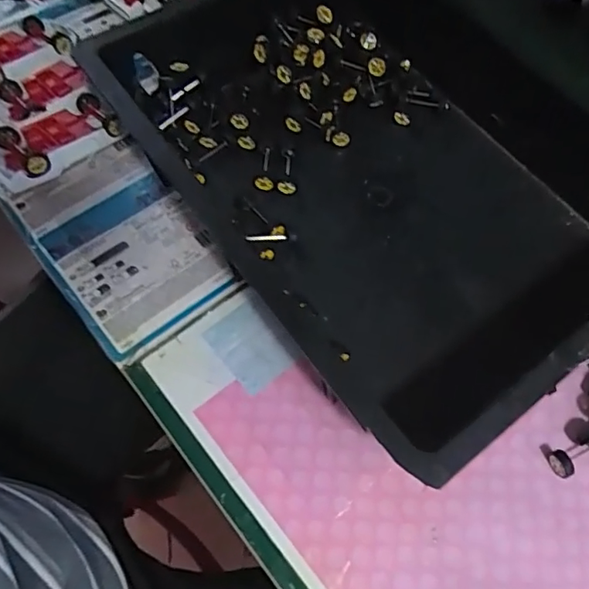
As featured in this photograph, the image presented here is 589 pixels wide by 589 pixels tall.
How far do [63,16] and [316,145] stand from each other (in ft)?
1.097

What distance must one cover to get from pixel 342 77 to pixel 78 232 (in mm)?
288

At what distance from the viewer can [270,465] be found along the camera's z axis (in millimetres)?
388

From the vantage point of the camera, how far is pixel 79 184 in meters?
0.513

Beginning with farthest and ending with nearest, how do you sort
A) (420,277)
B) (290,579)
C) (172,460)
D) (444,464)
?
(172,460) > (420,277) > (290,579) > (444,464)

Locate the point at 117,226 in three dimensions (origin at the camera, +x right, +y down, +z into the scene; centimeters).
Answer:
(-15.3, -6.0, 49.5)

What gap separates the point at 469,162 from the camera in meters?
0.493

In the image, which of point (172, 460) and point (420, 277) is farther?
point (172, 460)

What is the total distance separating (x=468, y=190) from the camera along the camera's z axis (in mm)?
486

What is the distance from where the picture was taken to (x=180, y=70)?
1.655ft

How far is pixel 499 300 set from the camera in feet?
1.373

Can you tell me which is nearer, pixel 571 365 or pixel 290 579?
pixel 571 365

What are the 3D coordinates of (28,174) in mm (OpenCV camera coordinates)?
(-221, -102, 487)

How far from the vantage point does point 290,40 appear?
1.664ft

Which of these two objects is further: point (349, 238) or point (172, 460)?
point (172, 460)

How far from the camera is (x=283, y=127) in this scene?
51.1cm

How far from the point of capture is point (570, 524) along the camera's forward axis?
34.5 centimetres

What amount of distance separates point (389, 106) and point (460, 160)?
0.292 ft

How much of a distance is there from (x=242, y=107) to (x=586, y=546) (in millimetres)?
473

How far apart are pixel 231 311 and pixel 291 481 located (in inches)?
5.75

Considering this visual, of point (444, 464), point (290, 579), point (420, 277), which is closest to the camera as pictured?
point (444, 464)

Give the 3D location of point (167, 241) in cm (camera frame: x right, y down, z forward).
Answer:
(-10.7, -4.6, 48.1)
